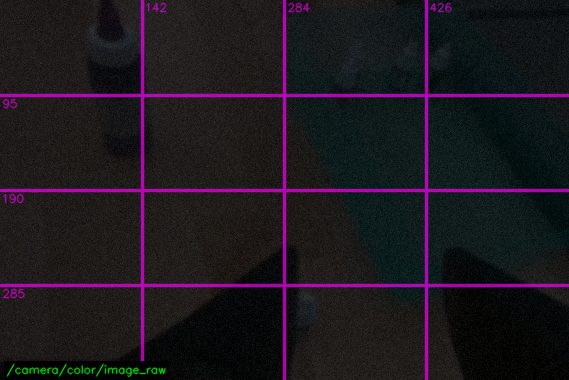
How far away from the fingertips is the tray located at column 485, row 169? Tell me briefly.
My estimate: 0.347 m.

